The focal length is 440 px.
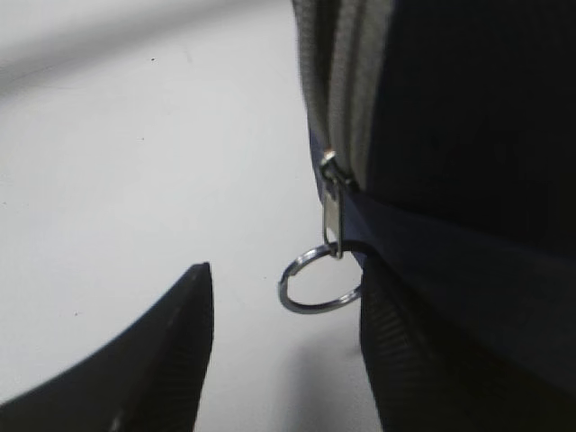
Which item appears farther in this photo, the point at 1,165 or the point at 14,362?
the point at 1,165

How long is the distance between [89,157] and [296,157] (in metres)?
0.137

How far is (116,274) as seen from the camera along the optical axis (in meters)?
0.220

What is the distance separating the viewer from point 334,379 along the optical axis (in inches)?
6.63

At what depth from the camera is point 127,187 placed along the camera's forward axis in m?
0.261

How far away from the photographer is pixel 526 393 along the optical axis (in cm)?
6.3

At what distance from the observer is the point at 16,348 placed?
0.202 meters

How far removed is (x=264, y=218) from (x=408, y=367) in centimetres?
15.1

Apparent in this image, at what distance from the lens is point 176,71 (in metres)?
0.338

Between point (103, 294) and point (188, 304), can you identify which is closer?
point (188, 304)

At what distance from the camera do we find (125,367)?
0.237 ft

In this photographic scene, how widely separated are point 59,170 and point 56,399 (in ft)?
0.826

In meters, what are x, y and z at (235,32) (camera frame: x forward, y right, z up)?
(0.365, -0.045, 0.137)

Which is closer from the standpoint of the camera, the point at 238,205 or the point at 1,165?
the point at 238,205

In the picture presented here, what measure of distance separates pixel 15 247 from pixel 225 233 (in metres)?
0.120

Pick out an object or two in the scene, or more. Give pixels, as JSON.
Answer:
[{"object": "slider", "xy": [333, 202]}]

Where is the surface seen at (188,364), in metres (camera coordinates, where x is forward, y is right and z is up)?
(0.094, -0.021, -0.035)

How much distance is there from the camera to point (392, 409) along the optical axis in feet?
0.305
